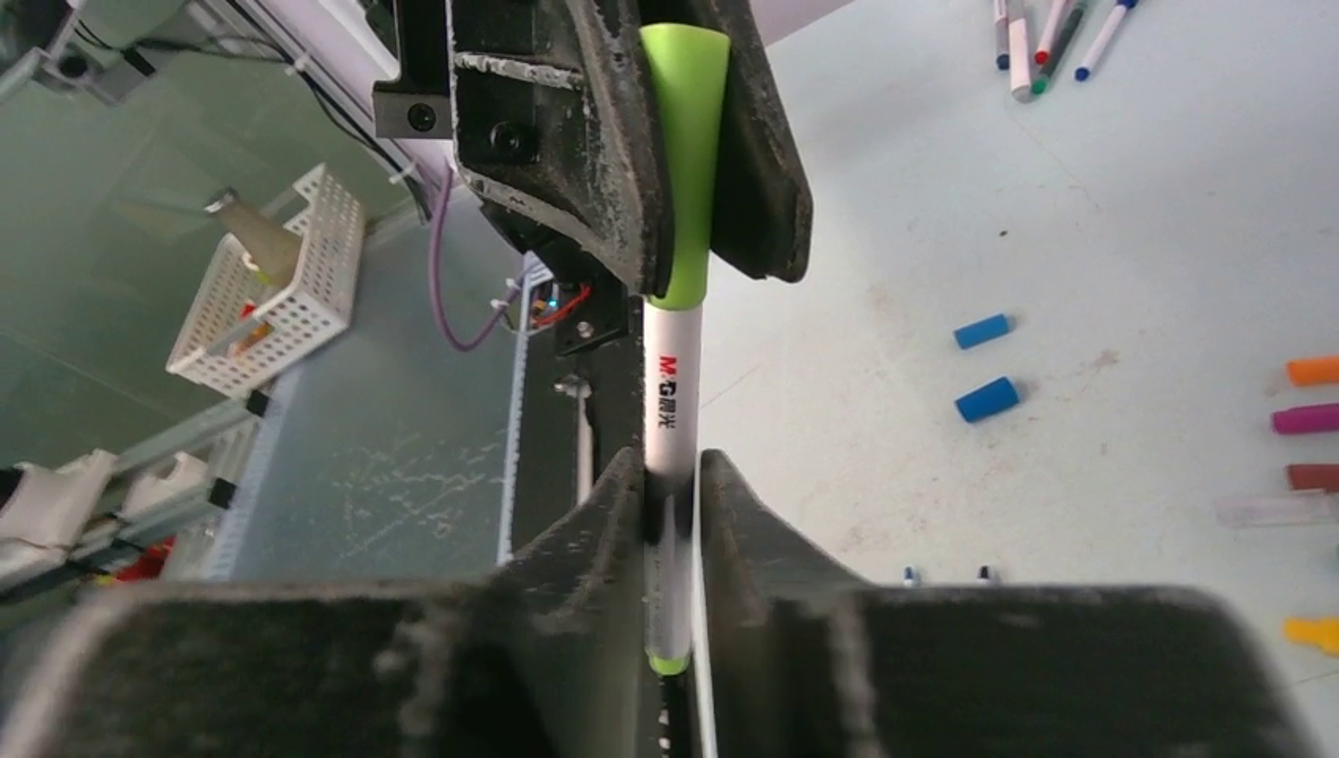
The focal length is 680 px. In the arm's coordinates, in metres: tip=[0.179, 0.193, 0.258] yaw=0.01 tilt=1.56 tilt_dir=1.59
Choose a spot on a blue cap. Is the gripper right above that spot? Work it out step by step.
Blue cap: pixel (992, 398)
Where the gripper would land: (912, 707)
Offset right in the image ≈ 0.079 m
Offset up in the image ≈ 0.150 m
Image right, in the arm's axes = (cos(yaw), sin(yaw)) = (cos(0.01), sin(0.01)) = (1.000, 0.010)
Image up, in the arm's axes = (-sin(yaw), cos(yaw)) = (-0.010, 1.000)
Move = offset right * image right + offset up * image up = 0.079 * (1.000, 0.010) + 0.150 * (-0.010, 1.000) = (0.077, 0.151) m
Goal = tip + move = (0.179, 0.193) + (0.077, 0.151) = (0.256, 0.344) m
Distance to move = sqrt(0.077^2 + 0.151^2) = 0.169 m
Lined up (within 0.02 m)? 0.169 >= 0.02, so no
